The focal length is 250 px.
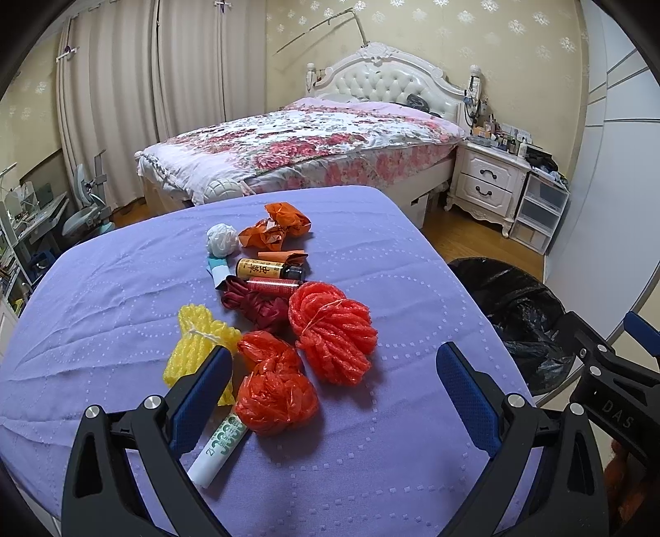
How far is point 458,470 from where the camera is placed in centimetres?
11.7

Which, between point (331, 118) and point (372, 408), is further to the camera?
point (331, 118)

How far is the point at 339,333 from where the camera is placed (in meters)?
0.165

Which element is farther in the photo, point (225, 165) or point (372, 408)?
point (225, 165)

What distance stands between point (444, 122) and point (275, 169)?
134.8cm

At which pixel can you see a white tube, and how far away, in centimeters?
(219, 450), 11.9 centimeters

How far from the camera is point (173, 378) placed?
4.91 inches

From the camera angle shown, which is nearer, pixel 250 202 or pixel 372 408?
pixel 372 408

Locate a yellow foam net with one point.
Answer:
(194, 351)

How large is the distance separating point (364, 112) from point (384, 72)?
69.1 cm

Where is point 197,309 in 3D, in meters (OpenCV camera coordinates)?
(-0.099, 0.023, 0.165)

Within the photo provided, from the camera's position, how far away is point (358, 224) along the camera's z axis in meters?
0.338

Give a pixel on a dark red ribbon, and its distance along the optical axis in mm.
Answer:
(252,308), 204 mm

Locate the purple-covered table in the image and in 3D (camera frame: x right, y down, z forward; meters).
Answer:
[371,434], at (0.026, 0.105, 0.145)

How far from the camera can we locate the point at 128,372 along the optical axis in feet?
0.536

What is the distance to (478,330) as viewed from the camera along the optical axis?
20.1 centimetres

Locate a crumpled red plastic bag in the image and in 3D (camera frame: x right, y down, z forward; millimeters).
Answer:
[274, 384], at (-33, 59, 129)

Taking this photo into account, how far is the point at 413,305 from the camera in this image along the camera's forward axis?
228mm

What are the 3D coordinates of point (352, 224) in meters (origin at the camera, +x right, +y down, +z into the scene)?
(0.026, -0.071, 0.336)

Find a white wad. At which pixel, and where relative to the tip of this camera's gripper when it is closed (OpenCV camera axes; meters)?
[223, 240], offset (-0.127, -0.078, 0.139)

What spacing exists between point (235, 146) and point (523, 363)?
951 millimetres

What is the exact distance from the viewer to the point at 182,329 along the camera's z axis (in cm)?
15.7

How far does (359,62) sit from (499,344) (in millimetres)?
2654
